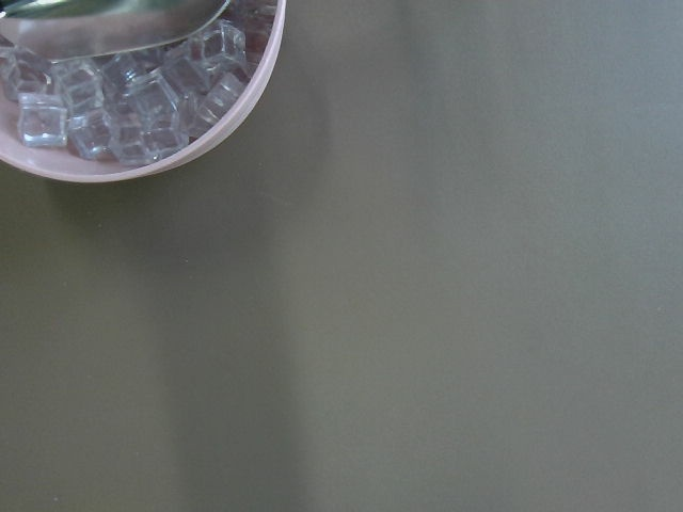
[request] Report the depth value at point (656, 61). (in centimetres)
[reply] Seen from the camera, point (656, 61) lies at a depth of 32.4 cm.
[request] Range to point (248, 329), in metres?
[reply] Seen from the camera, point (248, 329) lies at a depth of 0.346 m.
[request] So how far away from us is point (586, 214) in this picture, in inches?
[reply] Relative to the camera, point (586, 214) sits at a depth of 13.0 in.
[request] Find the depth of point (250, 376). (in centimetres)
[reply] The estimated depth of point (250, 376) from the camera is 34.7 cm.
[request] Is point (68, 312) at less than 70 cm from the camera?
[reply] Yes.
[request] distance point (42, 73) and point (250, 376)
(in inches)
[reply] As the crow flies, point (42, 73) to point (250, 376) is 9.0 in.
